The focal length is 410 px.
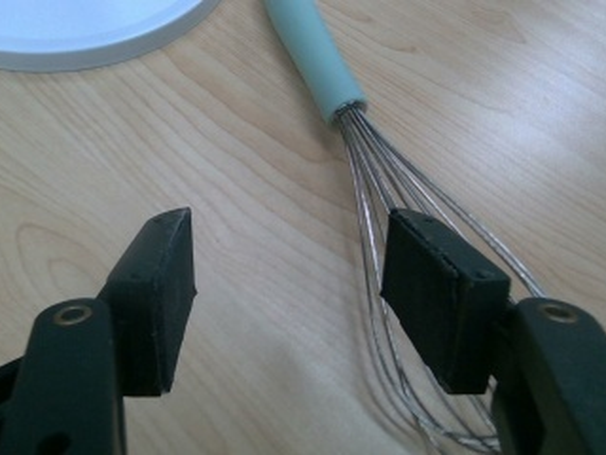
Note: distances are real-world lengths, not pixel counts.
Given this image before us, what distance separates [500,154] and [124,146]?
194 mm

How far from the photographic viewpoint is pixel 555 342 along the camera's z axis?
6.6 cm

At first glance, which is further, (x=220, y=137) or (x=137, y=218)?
(x=220, y=137)

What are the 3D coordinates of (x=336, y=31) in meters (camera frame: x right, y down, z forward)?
(0.019, -0.117, 0.248)

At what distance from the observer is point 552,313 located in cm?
7.4

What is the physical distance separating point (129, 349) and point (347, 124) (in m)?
0.153

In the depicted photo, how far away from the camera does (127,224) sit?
0.174 meters

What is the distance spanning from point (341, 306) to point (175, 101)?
131 mm

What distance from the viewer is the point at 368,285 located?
0.183m

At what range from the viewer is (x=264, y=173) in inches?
7.78

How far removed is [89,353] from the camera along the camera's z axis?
5.7 centimetres

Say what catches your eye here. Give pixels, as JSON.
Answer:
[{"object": "wires", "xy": [377, 190]}]

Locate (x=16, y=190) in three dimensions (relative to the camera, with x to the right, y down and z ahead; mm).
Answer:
(-128, -16, 171)

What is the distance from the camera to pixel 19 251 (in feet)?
0.528

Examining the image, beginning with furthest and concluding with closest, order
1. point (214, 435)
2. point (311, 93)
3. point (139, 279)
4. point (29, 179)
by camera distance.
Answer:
point (311, 93) > point (29, 179) > point (214, 435) > point (139, 279)

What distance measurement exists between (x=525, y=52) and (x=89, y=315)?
0.964 ft

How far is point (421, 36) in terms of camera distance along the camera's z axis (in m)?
0.258

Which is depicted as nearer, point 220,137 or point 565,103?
point 220,137
